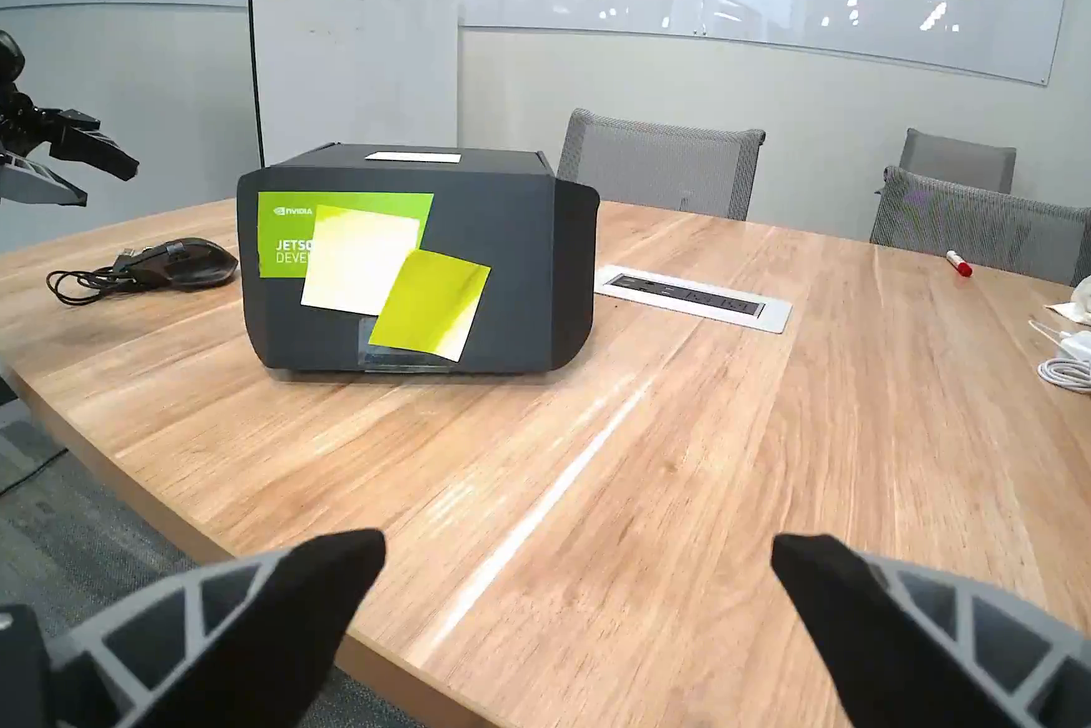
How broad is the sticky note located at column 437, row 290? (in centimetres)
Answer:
Roughly 6.5 centimetres
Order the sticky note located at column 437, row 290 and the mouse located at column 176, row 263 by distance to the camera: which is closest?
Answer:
The sticky note
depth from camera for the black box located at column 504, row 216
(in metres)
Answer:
Roughly 0.452 metres
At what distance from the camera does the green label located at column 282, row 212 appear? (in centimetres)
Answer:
Roughly 43.6 centimetres
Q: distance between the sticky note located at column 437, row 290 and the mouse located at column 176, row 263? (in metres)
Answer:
Roughly 0.382 metres
